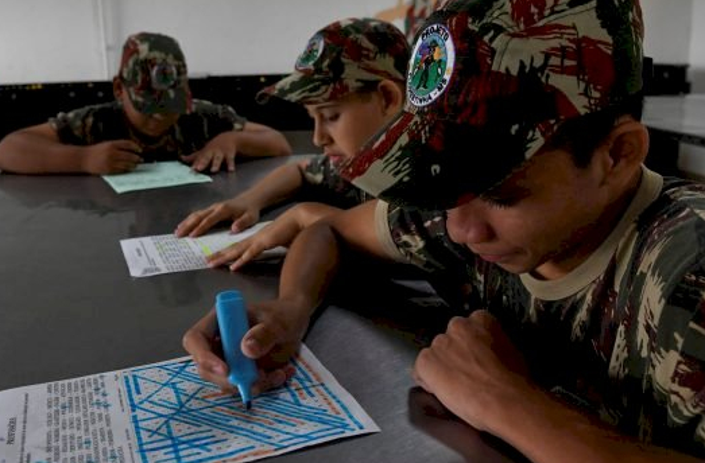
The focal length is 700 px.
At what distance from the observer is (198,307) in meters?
0.88

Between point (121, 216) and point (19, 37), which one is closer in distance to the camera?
point (121, 216)

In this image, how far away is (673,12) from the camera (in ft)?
14.5

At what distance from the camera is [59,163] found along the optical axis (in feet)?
6.06

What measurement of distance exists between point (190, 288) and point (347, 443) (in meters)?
0.47

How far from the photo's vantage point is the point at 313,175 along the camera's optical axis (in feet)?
5.04

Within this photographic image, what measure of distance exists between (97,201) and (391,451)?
46.6 inches

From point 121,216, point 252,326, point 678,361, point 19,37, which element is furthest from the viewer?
point 19,37

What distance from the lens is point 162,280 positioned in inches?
39.2

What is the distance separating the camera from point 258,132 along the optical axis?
2116 millimetres

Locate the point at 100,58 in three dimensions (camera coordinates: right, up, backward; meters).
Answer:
(-1.30, 0.89, -3.59)

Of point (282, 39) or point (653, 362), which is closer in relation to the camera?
point (653, 362)

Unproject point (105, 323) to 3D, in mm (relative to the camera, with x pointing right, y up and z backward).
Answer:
(-294, -110, -833)

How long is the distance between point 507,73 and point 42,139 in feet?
5.70

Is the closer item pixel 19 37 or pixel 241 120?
pixel 241 120

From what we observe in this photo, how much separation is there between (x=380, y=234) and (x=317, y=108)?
402 mm

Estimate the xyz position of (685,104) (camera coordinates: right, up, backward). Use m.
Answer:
(1.34, 0.51, -2.83)

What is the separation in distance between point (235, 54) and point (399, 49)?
269cm

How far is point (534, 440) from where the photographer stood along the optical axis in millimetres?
504

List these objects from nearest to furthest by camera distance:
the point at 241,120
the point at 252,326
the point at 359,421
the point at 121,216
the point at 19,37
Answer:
1. the point at 359,421
2. the point at 252,326
3. the point at 121,216
4. the point at 241,120
5. the point at 19,37

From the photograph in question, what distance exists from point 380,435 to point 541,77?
31 centimetres

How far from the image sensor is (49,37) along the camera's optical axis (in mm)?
3528

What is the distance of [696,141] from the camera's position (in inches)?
74.3
